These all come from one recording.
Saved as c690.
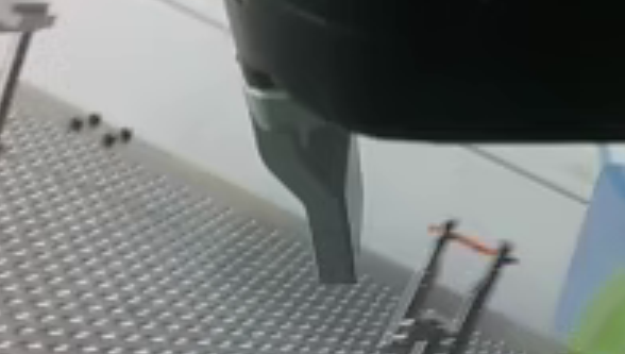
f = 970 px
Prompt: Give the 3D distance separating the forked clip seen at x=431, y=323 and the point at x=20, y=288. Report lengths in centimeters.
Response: 26.3 cm

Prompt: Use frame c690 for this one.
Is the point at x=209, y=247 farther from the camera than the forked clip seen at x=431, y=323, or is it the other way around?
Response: the point at x=209, y=247

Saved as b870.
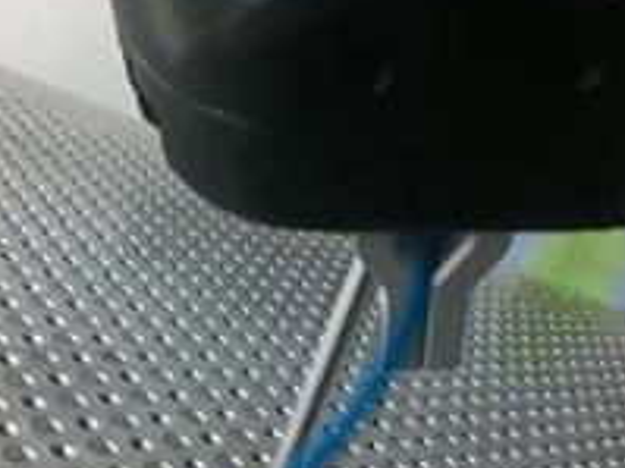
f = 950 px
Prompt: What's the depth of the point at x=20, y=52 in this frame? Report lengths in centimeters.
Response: 119.4 cm

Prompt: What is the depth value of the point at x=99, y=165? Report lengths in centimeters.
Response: 58.5 cm

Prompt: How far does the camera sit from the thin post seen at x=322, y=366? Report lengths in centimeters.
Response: 29.4 cm

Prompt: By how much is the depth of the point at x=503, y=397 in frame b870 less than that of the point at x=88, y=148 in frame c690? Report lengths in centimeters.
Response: 32.9 cm

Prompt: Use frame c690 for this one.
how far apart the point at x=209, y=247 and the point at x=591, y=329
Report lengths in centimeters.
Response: 33.5 cm

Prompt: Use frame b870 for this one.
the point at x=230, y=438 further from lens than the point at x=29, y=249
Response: no

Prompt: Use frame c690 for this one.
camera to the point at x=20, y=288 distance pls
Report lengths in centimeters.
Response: 56.2 cm

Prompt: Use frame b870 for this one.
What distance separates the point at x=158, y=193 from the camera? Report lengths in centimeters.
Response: 57.1 cm

